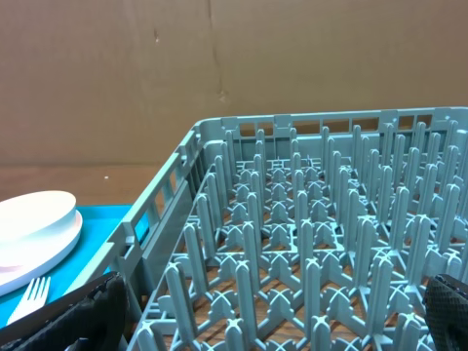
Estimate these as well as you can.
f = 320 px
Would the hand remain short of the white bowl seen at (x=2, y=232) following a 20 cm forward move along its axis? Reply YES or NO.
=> YES.
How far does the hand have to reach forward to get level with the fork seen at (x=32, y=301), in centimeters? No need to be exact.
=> 16 cm forward.
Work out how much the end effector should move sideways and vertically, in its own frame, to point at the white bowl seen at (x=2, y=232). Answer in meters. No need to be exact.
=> The gripper should go 0.34 m left and 0.15 m down.
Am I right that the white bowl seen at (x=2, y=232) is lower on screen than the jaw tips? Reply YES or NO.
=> NO.
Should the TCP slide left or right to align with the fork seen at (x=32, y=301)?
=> It's left for the fork seen at (x=32, y=301).
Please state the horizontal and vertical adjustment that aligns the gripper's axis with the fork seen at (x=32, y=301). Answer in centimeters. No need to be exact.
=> Aligning the claw with the fork seen at (x=32, y=301) in the tool frame takes 25 cm left and 18 cm down.
